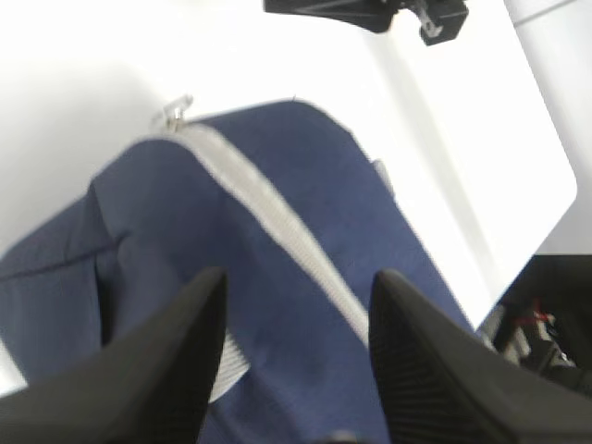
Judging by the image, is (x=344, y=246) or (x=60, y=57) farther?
(x=60, y=57)

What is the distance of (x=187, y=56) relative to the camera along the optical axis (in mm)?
390

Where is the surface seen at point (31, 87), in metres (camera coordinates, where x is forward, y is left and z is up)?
(0.325, 0.187, 0.084)

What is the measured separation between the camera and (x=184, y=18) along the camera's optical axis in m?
0.393

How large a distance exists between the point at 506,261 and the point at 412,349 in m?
0.559

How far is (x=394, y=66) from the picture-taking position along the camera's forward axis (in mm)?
523

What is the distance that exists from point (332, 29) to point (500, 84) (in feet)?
0.927

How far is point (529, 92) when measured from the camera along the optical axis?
2.174 feet

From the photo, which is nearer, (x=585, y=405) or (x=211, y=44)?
(x=585, y=405)

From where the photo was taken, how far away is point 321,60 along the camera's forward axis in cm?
46.8

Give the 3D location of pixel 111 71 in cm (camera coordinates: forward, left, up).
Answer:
(35.5, 14.3, 10.5)

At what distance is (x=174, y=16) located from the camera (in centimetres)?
38.8

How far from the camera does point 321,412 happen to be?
160 mm

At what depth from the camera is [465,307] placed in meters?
0.537

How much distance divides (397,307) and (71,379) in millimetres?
62

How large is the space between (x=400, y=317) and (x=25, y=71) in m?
0.334

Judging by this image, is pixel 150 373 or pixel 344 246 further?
pixel 344 246
